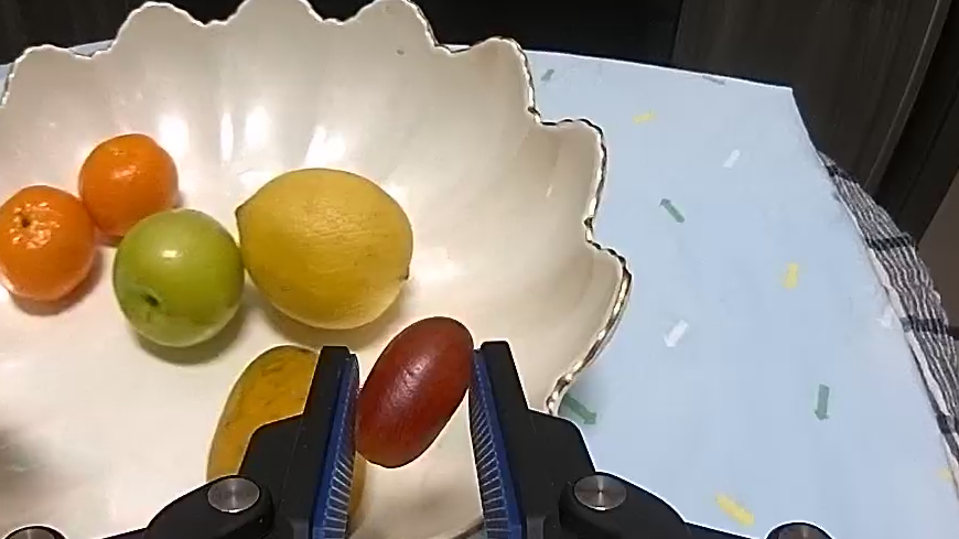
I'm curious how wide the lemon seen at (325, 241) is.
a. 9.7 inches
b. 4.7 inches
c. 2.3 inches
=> c
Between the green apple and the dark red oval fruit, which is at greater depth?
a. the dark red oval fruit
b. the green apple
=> b
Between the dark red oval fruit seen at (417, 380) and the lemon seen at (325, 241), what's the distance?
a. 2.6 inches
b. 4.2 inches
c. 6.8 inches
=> b
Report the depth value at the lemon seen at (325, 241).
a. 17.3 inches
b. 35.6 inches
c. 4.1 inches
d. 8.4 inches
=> d
